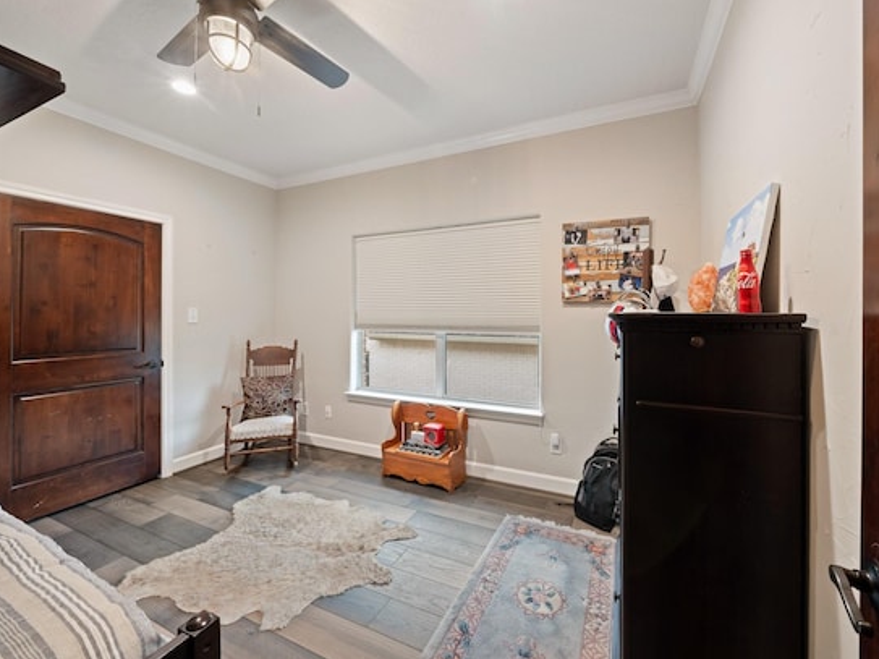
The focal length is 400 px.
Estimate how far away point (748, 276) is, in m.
1.143
